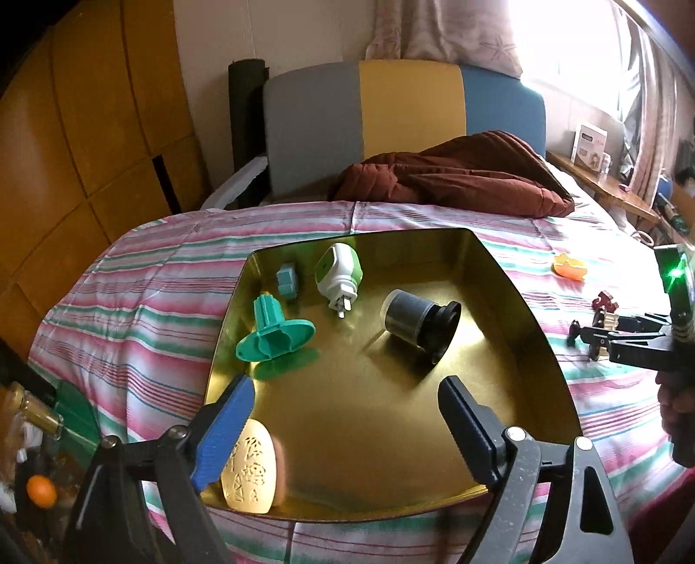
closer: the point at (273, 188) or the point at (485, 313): point at (485, 313)
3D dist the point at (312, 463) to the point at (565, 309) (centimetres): 35.5
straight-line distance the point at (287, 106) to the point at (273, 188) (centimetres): 34.8
